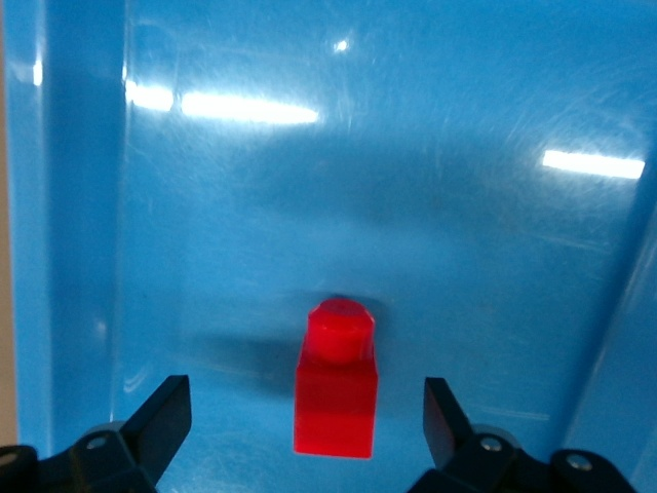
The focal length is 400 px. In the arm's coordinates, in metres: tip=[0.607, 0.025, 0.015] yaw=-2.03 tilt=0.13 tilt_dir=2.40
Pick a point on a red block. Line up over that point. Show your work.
Red block: pixel (336, 370)
Spot straight below the gripper: (306, 401)
Gap right in the picture ≈ 0.013 m
Gap up in the picture ≈ 0.017 m
Picture right, in the arm's axes = (cos(yaw), sin(yaw)) = (cos(-2.03), sin(-2.03)) = (-0.443, -0.896)
Picture up, in the arm's axes = (-sin(yaw), cos(yaw)) = (0.896, -0.443)
Move = gap right · picture right + gap up · picture up = 0.013 · (-0.443, -0.896) + 0.017 · (0.896, -0.443) = (0.009, -0.019) m
Goal = tip + move = (0.607, 0.025) + (0.009, -0.019) = (0.616, 0.006) m
Distance to move = √(0.009² + (-0.019)²) = 0.021 m
Lined up before the move (within 0.02 m)? 0.021 ≥ 0.02, so no
